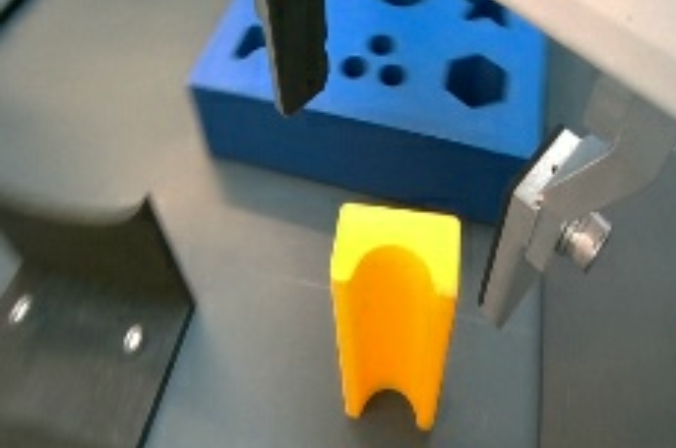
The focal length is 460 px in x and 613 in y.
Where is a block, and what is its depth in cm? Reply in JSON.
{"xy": [394, 272], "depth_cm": 18.8}
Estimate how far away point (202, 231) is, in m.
0.313
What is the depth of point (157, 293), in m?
0.276
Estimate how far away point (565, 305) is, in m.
0.258
